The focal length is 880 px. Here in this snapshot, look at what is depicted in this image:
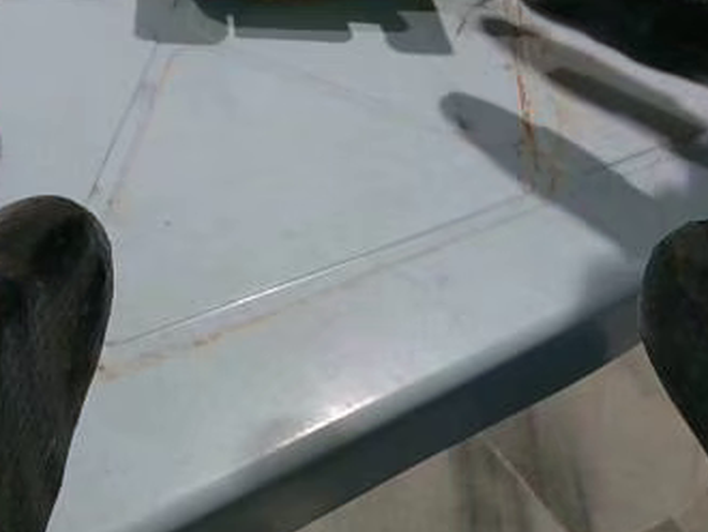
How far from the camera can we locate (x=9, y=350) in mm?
70

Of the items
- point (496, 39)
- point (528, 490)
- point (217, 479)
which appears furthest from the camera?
point (528, 490)

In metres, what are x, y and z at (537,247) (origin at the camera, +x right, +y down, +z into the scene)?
(0.047, -0.005, 0.224)

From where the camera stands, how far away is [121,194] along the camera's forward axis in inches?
7.71

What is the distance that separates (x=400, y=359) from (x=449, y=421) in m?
0.026

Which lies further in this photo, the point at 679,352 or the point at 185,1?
the point at 185,1

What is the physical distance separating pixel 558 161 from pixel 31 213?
0.617 ft

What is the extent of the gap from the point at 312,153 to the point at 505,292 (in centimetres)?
6.1

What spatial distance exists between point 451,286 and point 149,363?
0.074 meters

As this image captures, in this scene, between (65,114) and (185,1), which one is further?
(185,1)

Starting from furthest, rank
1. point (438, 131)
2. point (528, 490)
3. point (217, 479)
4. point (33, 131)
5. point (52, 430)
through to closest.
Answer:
point (528, 490)
point (438, 131)
point (33, 131)
point (217, 479)
point (52, 430)

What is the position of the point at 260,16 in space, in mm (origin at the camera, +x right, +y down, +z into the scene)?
(-29, -77, 262)

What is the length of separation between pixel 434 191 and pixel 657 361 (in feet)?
0.420

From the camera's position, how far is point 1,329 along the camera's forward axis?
6.9 centimetres

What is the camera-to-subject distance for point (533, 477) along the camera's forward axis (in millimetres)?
1079

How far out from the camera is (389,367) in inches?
7.28

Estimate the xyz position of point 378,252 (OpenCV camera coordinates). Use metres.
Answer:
(0.006, -0.003, 0.207)

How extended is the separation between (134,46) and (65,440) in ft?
0.550

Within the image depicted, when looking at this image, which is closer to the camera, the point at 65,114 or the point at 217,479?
the point at 217,479

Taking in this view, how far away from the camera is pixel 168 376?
168 mm

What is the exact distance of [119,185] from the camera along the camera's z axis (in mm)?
198

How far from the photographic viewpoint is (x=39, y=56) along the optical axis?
0.726 ft

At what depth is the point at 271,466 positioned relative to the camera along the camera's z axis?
16.3 cm
